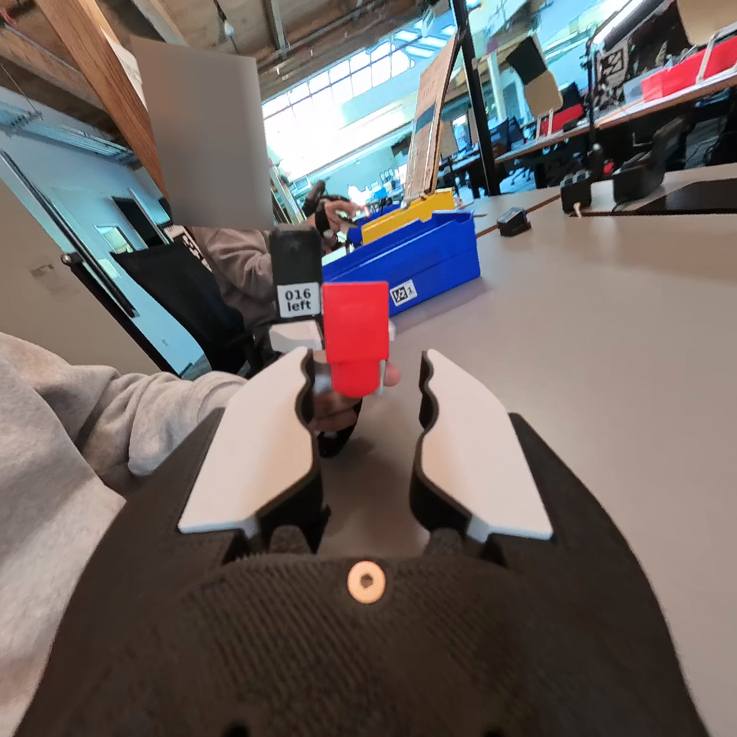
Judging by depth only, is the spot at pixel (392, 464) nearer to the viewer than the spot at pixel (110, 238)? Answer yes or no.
yes
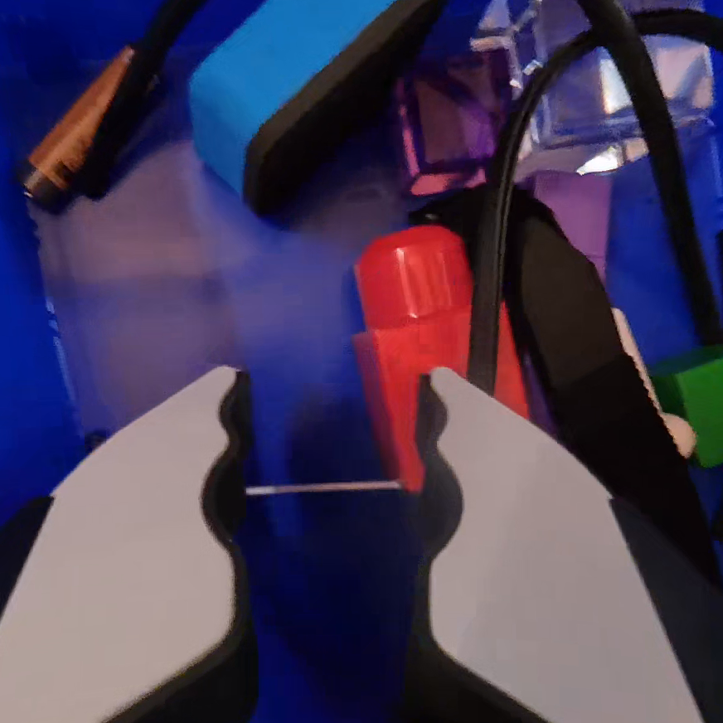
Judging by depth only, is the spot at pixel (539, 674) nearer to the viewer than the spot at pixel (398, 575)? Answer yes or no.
yes
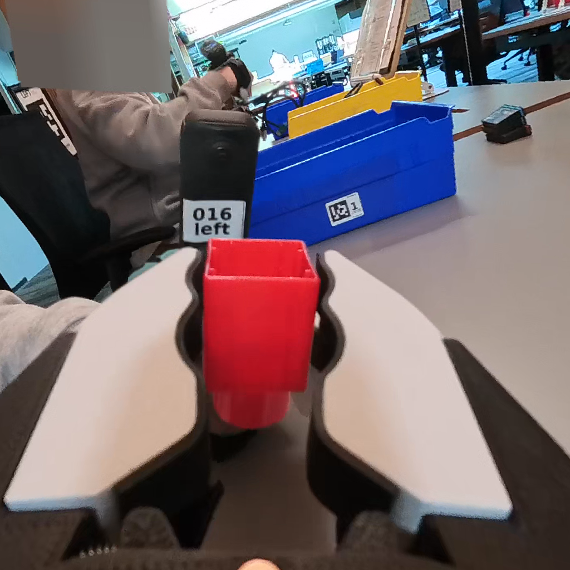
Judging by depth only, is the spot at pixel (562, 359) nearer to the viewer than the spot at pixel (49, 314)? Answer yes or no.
yes
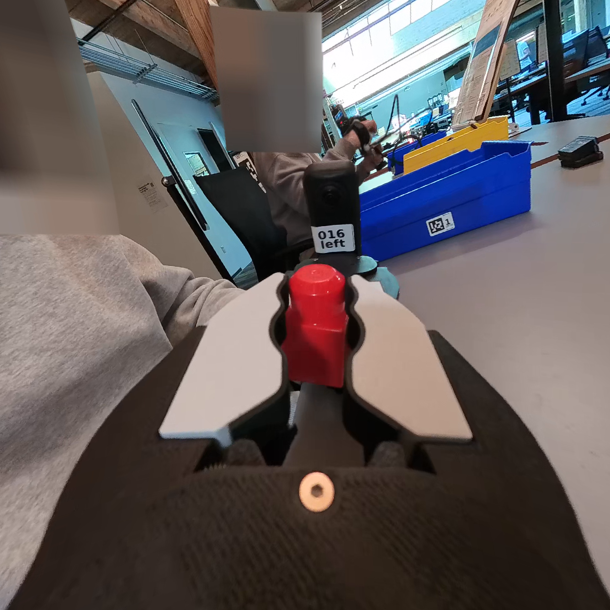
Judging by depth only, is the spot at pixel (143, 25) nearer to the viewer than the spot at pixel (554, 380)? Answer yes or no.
no
